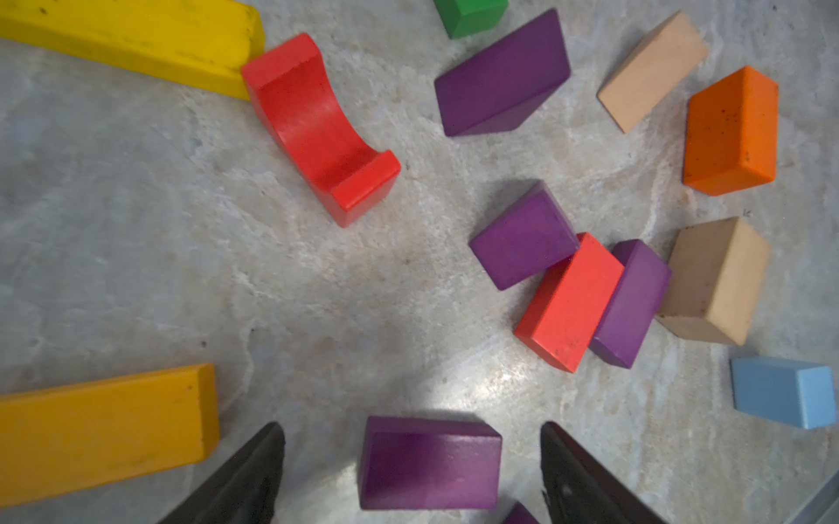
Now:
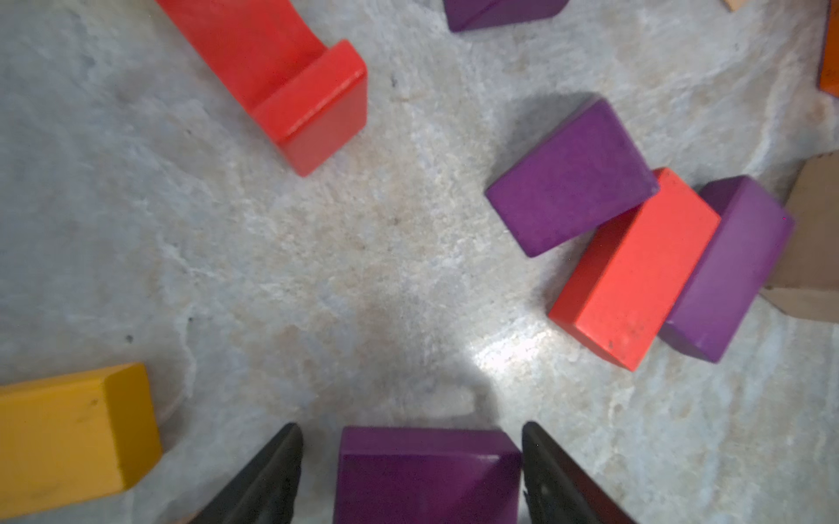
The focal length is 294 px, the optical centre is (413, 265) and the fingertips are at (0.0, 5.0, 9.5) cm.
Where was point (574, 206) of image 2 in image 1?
[528, 256]
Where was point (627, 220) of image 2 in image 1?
[564, 266]
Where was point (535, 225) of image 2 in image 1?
[503, 267]
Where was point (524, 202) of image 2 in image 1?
[496, 251]
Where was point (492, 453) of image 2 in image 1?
[478, 440]
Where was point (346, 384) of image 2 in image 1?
[367, 383]
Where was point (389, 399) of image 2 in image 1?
[399, 396]
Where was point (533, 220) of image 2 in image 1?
[502, 264]
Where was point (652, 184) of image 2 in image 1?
[576, 244]
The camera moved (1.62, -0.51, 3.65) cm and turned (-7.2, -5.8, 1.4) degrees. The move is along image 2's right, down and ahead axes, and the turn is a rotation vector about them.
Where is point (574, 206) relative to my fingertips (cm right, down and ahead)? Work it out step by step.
In image 1: (528, 256)
Lens distortion: small
Corrected for the turn = (528, 256) rotated by (7.2, 5.8, -1.4) degrees = (565, 214)
Shift in x = 565 − 574 = -9 px, too small to triangulate
Estimated depth ≈ 9.1 cm
Right of the camera = (x − centre x) × depth / focal length = (574 − 413) × 9.1 / 294 = 5.0 cm
Down from the camera = (y − centre y) × depth / focal length = (206 − 265) × 9.1 / 294 = -1.8 cm
From the fingertips = (right, down, depth) − fingertips = (5.0, -1.8, 9.1) − (0.0, 5.0, 9.5) = (5.0, -6.8, -0.4) cm
If I closed now, would that point be between the fingertips? no
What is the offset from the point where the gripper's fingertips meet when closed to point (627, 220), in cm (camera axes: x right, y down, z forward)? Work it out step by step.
In image 1: (564, 266)
Lens distortion: small
Corrected for the turn = (564, 266) rotated by (7.2, 5.8, -1.4) degrees = (605, 223)
Shift in x = 605 − 627 = -22 px
Pixels from centre = 605 − 413 = 192 px
Depth = (focal length × move right − pixels from centre × move ahead) / shift = (294 × 1.62 − 192 × 3.65) / (-22) = (476.28 − 700.8) / (-22) = -224.52 / (-22) = 10.2 cm
Right of the camera = (x − centre x) × depth / focal length = (627 − 413) × 10.2 / 294 = 7.4 cm
Down from the camera = (y − centre y) × depth / focal length = (220 − 265) × 10.2 / 294 = -1.6 cm
From the fingertips = (right, down, depth) − fingertips = (7.4, -1.6, 10.2) − (0.0, 5.0, 9.5) = (7.4, -6.6, 0.7) cm
If I closed now, would that point be between the fingertips? no
